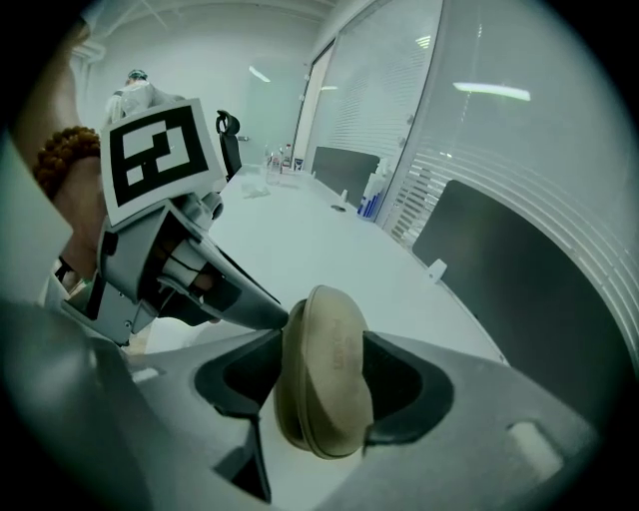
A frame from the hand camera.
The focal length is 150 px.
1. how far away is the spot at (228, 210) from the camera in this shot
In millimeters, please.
It's roughly 412 mm from the lens.
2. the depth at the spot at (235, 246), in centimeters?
Roughly 29.2 cm from the viewpoint.
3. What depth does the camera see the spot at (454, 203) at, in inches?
The depth is 11.4 in.
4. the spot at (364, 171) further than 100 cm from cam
Nope
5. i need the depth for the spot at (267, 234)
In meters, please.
Around 0.354 m.
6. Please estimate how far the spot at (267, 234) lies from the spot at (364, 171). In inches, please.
Roughly 20.8 in.
